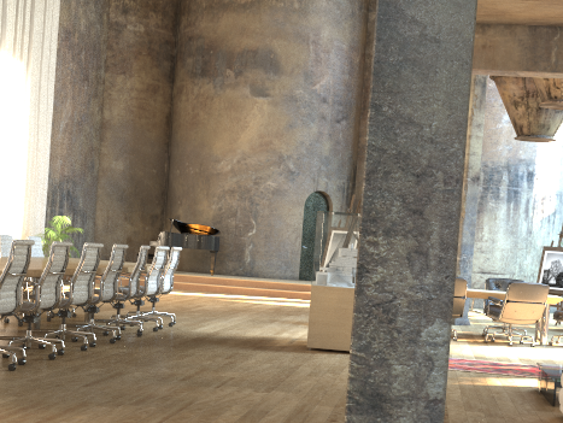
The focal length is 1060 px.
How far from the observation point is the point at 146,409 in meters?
6.76

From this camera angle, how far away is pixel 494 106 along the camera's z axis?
84.2 feet

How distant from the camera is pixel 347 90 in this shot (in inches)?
1077

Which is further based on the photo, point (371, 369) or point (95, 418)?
point (95, 418)

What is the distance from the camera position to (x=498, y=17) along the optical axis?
12.1 metres

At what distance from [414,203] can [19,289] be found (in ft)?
15.2

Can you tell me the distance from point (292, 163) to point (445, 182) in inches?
854

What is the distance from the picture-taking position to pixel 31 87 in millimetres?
21963

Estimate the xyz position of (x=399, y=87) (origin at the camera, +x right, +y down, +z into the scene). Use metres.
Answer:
(0.53, -0.56, 4.85)

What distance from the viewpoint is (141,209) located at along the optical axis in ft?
91.1

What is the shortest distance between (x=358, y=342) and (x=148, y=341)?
673 centimetres

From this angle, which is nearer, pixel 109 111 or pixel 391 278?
pixel 391 278

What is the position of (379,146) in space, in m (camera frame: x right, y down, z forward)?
(0.44, -0.29, 4.85)

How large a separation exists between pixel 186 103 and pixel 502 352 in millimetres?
15820

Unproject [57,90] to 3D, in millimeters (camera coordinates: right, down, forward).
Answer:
(-5031, -2688, 23875)

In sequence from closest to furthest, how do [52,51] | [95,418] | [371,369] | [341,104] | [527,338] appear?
[371,369], [95,418], [527,338], [52,51], [341,104]

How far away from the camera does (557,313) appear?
1513 cm

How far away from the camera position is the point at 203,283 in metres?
24.2

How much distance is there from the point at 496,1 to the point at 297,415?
6057 millimetres

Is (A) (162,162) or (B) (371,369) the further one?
(A) (162,162)

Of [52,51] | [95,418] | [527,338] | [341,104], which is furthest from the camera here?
[341,104]

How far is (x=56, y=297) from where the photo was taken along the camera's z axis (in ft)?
30.9

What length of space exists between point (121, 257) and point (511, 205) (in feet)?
53.2
